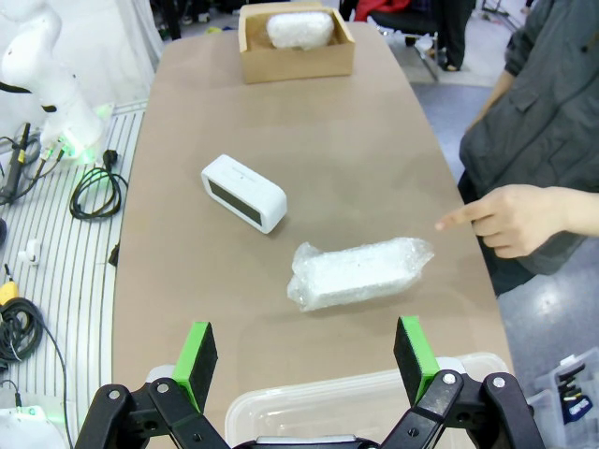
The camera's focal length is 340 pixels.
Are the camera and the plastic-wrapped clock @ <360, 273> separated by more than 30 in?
No
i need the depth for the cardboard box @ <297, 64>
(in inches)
Roughly 26.4 in.
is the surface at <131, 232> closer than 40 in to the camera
Yes
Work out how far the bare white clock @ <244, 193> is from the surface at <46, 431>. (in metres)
About 0.595 m, straight-line.
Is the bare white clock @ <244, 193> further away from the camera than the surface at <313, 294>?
Yes
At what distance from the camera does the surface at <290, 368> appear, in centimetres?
Roughly 43.6 cm.
